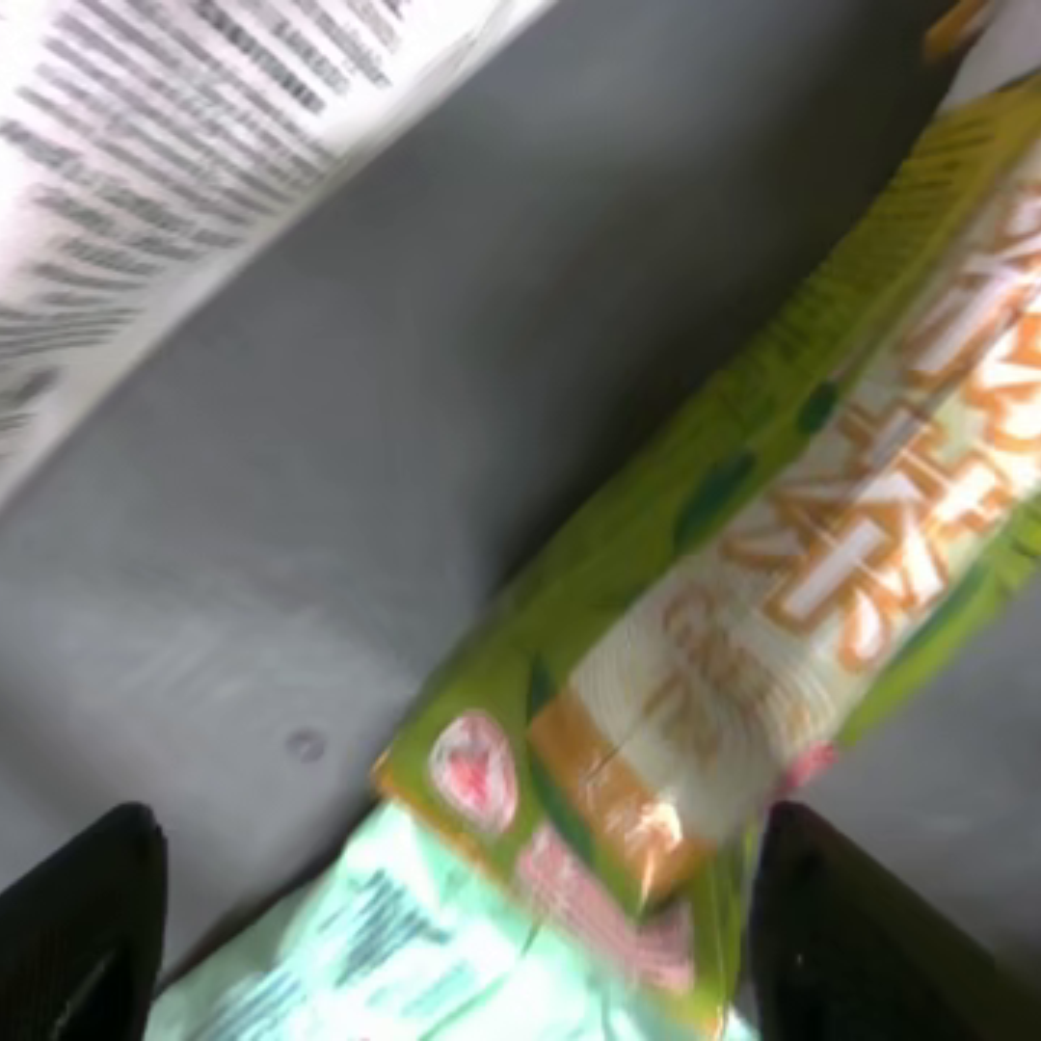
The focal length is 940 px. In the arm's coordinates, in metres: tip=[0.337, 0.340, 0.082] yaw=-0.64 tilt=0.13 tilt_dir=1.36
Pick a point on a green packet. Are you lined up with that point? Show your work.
Green packet: pixel (397, 952)
Where the gripper would land: (444, 771)
Gap right in the image ~ -0.010 m
Gap up in the image ~ -0.061 m
Image right, in the arm's axes = (cos(yaw), sin(yaw)) = (cos(-0.64), sin(-0.64)) = (0.802, -0.597)
Image up, in the arm's axes = (-sin(yaw), cos(yaw)) = (0.597, 0.802)
Move = gap right * image right + gap up * image up = -0.010 * (0.802, -0.597) + (-0.061) * (0.597, 0.802) = (-0.044, -0.043) m
New position = tip + move = (0.337, 0.340) + (-0.044, -0.043) = (0.293, 0.297) m
Distance to move = sqrt((-0.044)**2 + (-0.043)**2) = 0.062 m
Lined up (within 0.02 m)? 0.062 >= 0.02, so no
